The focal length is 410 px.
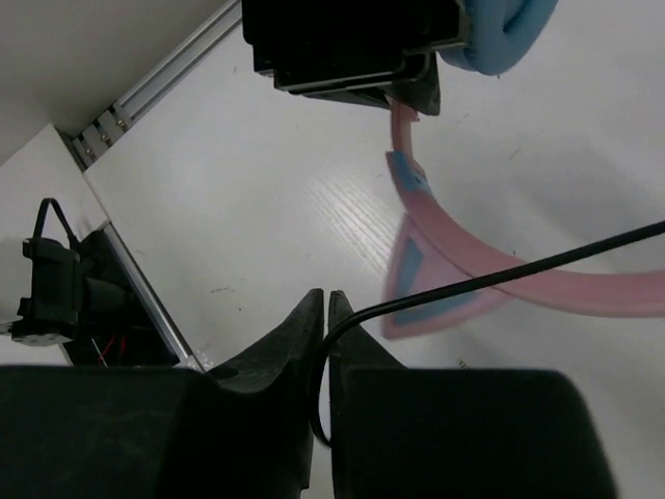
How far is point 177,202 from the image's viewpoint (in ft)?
1.584

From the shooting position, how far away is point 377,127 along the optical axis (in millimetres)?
439

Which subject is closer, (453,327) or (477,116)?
(453,327)

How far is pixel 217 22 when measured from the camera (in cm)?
54.7

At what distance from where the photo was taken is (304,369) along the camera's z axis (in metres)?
0.079

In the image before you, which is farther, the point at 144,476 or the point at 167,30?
the point at 167,30

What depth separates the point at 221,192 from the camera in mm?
470

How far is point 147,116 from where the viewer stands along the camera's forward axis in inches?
20.74

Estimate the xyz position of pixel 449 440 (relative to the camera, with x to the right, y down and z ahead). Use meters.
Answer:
(0.008, 0.014, 0.030)

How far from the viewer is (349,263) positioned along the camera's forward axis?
41.1 centimetres

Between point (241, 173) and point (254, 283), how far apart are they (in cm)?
13.1

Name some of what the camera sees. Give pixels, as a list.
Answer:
- thin black cable (488, 279)

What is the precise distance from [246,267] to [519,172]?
0.292m

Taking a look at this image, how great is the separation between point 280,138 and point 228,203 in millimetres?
95

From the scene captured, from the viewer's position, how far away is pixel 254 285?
1.418ft

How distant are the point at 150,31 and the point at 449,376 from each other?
2.128ft

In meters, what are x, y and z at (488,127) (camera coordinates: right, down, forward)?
(0.148, -0.120, 0.409)

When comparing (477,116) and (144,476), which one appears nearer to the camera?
(144,476)
